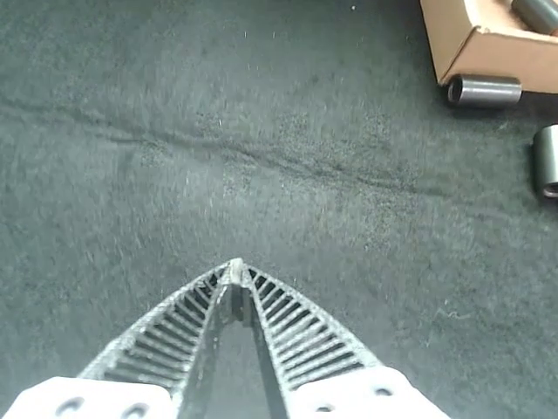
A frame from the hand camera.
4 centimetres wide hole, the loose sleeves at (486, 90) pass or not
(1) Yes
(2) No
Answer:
1
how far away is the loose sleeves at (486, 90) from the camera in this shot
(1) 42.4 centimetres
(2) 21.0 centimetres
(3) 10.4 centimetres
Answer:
2
